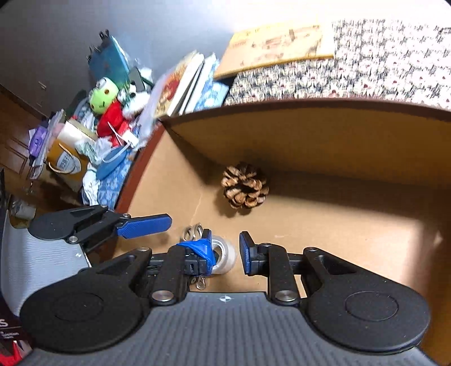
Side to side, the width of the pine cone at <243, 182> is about 0.048 m.
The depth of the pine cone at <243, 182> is 0.217 m.
